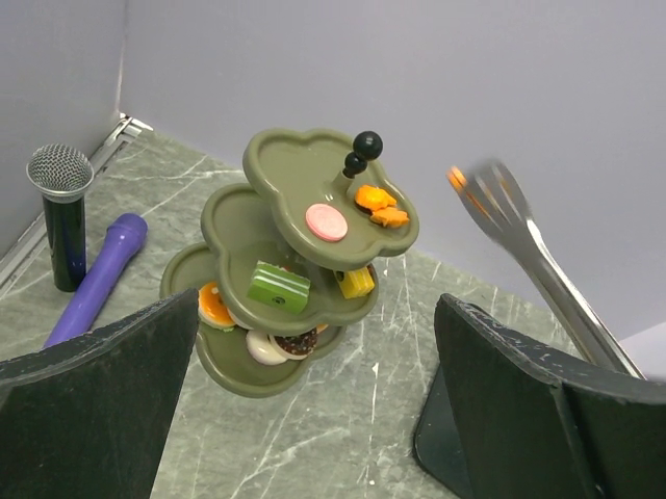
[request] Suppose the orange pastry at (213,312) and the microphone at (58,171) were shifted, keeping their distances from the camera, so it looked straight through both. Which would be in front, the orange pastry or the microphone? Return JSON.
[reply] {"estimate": "the microphone"}
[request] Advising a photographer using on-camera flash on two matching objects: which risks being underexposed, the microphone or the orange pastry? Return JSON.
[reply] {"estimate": "the orange pastry"}
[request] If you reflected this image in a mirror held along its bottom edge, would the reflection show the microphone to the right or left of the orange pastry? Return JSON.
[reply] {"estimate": "left"}
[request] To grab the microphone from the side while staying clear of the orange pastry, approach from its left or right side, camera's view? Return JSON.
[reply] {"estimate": "left"}
